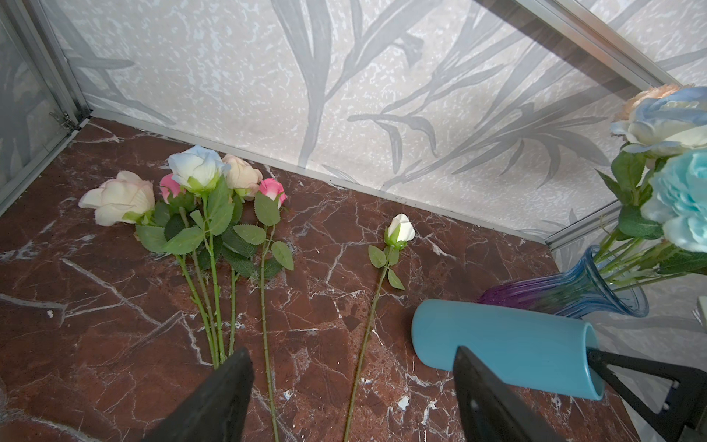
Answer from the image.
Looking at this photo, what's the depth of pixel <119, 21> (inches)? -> ~13.6 inches
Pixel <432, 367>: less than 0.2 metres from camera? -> no
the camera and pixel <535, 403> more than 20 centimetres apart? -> yes
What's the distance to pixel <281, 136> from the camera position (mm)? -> ~496 millimetres
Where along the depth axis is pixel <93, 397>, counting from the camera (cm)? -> ~25.8 centimetres
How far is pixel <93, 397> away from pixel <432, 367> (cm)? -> ~41.9 centimetres
